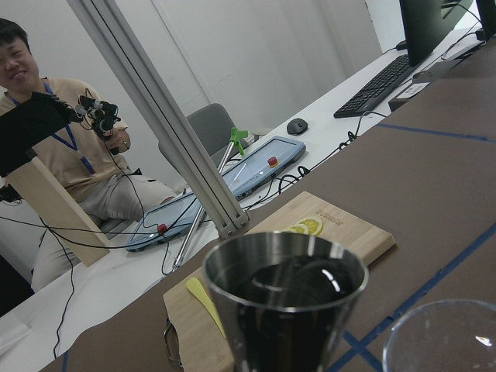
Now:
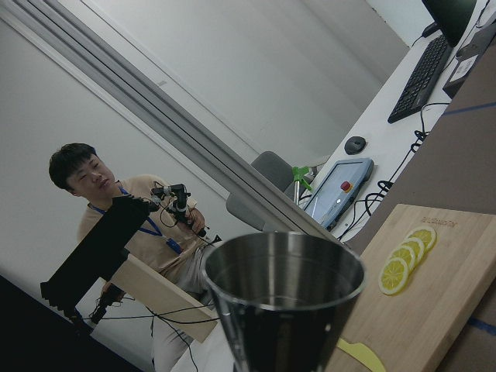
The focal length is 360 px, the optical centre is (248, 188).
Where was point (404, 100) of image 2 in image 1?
[354, 101]
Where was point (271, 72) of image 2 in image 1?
[249, 27]
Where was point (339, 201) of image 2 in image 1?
[261, 173]
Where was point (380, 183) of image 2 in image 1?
[299, 168]
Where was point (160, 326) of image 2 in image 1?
[50, 240]
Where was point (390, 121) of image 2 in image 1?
[335, 115]
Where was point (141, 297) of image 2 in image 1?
[36, 204]
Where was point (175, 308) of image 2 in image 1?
[69, 225]
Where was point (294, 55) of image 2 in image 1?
[277, 18]
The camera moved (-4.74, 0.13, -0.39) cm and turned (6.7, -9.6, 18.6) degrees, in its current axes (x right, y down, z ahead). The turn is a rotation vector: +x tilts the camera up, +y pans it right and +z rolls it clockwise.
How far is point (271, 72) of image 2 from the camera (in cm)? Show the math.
Match in image 1: (249, 27)
Lens distortion: small
With the camera's turn undone = (249, 27) rotated by (-6.7, 9.6, -18.6) degrees = (264, 72)
Parallax in x = 264 − 271 = -7 px, too small to triangulate
Depth by eye ≈ 276.6 cm
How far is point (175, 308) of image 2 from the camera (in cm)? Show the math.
Match in image 1: (69, 225)
Lens distortion: small
With the camera's turn undone = (69, 225) rotated by (-6.7, 9.6, -18.6) degrees = (161, 308)
Parallax in x = 161 − 175 = -14 px
Pixels from centre = 161 − 248 = -87 px
Depth = (focal length × move right − pixels from centre × move ahead) / parallax = (360 × (-4.74) − (-87) × (-0.39)) / (-14) = (-1706.4 − 33.93) / (-14) = -1740.33 / (-14) = 124.3 cm
